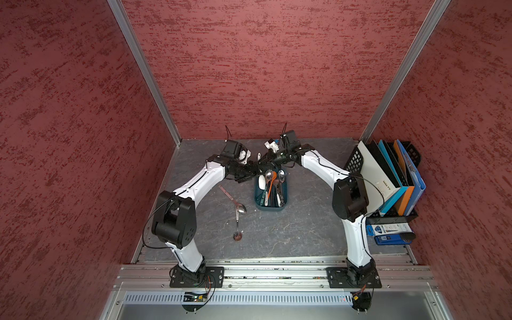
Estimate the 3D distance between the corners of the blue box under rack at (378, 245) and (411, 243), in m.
0.153
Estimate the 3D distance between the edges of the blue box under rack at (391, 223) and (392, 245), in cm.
9.0
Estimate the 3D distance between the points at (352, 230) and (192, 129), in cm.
102.2
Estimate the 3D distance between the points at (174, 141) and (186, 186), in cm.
82.1
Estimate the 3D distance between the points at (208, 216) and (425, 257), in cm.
94.7
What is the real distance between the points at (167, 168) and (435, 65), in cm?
137.1
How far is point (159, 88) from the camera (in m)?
0.991
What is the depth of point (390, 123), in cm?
102.0
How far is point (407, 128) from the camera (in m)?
0.902
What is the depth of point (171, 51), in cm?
85.2
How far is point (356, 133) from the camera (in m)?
1.229
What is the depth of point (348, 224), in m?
0.597
